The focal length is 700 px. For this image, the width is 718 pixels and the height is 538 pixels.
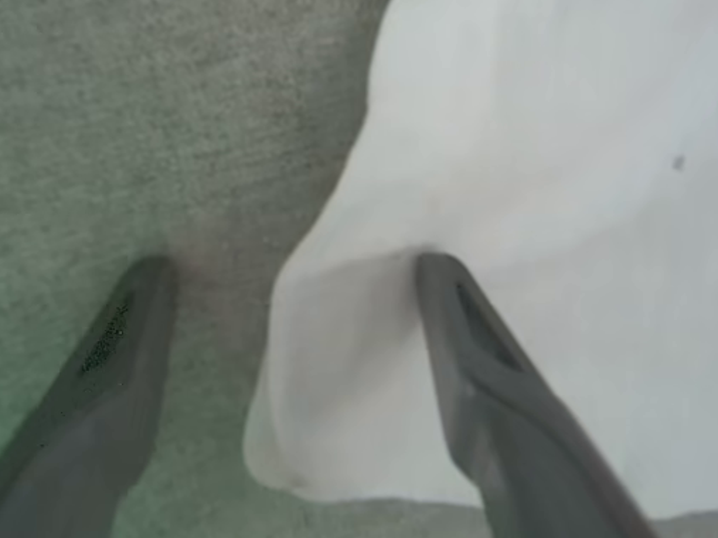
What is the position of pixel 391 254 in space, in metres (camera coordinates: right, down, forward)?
(0.004, -0.002, 0.099)

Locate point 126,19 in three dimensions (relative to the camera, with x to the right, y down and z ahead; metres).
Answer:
(-0.027, -0.029, 0.076)

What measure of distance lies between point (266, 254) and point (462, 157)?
3.1cm

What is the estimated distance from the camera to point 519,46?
3.76 inches

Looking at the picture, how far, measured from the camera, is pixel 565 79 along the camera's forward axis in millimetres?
100

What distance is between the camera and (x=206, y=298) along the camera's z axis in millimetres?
89

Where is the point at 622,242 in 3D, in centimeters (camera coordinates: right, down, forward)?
(4.0, -0.4, 11.1)

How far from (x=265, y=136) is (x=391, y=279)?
0.03 meters

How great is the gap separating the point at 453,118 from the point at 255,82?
0.094 feet

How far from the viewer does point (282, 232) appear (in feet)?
0.29

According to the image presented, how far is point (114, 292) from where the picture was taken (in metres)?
0.08

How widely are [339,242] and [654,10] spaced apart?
0.06m

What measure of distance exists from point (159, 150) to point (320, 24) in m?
0.03

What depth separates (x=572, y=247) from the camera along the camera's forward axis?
0.11 meters

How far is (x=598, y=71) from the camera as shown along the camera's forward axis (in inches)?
3.98

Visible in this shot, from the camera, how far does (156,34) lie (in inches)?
3.06

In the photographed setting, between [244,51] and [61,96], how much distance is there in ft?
0.07

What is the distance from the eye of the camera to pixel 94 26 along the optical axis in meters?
0.07
